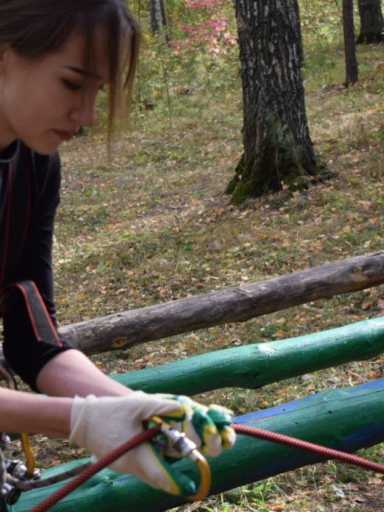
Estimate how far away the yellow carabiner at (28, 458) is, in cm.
162.8
